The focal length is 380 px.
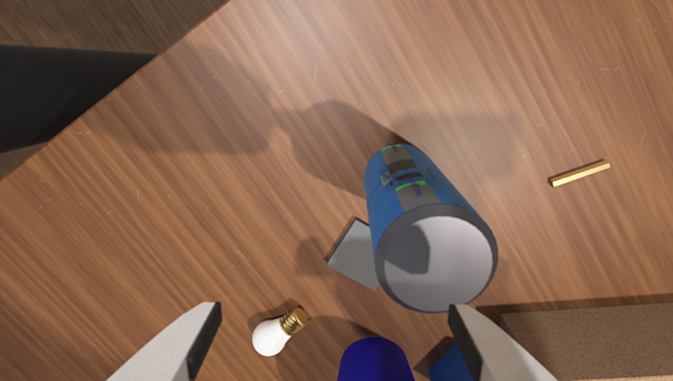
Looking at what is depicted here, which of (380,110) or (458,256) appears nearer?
(458,256)

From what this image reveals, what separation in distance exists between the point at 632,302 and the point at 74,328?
47.9 centimetres

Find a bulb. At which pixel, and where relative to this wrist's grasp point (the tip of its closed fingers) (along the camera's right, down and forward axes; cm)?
[278,332], offset (-4.6, 7.0, 16.9)

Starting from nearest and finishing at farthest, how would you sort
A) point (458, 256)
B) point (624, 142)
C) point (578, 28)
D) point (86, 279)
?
point (458, 256) < point (578, 28) < point (624, 142) < point (86, 279)

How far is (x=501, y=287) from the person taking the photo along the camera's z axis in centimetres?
31.5

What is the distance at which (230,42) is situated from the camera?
0.862 feet

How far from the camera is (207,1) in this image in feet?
3.634

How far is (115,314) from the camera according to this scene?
1.099ft

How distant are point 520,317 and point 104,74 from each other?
473mm

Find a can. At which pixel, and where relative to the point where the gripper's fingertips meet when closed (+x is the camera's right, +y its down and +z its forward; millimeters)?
(424,233), offset (37, -26, 18)

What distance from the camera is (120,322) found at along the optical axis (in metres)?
0.337

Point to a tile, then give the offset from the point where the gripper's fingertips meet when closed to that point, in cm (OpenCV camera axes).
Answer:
[355,255], offset (1.6, 0.7, 16.3)

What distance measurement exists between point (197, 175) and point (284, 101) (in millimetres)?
89

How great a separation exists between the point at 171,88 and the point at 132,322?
8.23 inches

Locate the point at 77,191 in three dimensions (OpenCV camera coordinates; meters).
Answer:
(-0.203, 0.001, 0.300)

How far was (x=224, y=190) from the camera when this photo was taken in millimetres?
296

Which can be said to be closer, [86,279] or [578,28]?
[578,28]

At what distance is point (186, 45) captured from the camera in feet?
0.867

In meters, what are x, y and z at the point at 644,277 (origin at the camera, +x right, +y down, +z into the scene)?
(0.248, 0.070, 0.308)

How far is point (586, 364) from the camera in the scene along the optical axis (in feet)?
0.861
